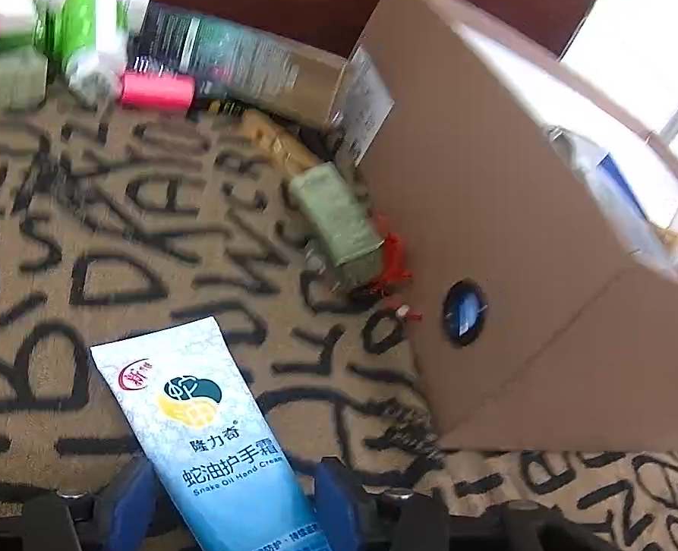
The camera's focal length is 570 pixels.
the spot at pixel (179, 440) depth value ... 13.9cm
nearer the camera, the spot at pixel (239, 146) or the spot at pixel (630, 297) ... the spot at pixel (630, 297)
the spot at pixel (60, 469) or the spot at pixel (620, 307) nearer camera ... the spot at pixel (60, 469)
the spot at pixel (60, 469) ↔ the spot at pixel (631, 298) distance ... 17.8cm
the spot at pixel (631, 298) depth from viewpoint ... 16.0cm
camera-to-spot at pixel (657, 39) distance ... 45.1cm
